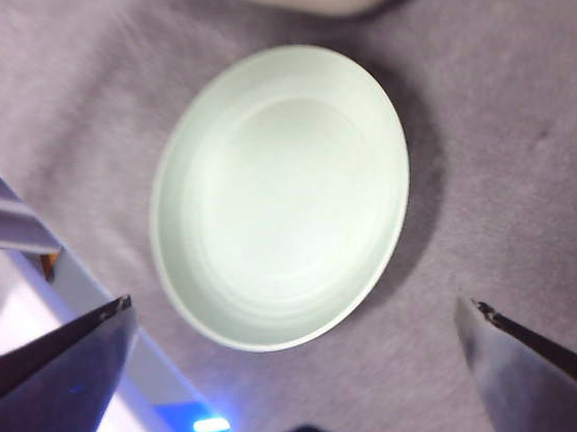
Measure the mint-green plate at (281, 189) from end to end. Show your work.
Physical size ≈ 19.7 cm
Edge pixels: (239, 347), (319, 48)
Apparent size = √((319 − 239)² + (347 − 48)²) = 310 px
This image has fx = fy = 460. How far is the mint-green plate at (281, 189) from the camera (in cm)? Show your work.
Depth = focal length × physical size / apparent size = 460 × 19.7 / 310 = 29.2 cm
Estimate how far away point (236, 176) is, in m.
0.34
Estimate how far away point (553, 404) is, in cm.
8.3
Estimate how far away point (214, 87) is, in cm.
34.4
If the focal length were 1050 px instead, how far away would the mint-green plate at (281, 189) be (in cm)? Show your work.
Depth = focal length × physical size / apparent size = 1050 × 19.7 / 310 = 66.7 cm
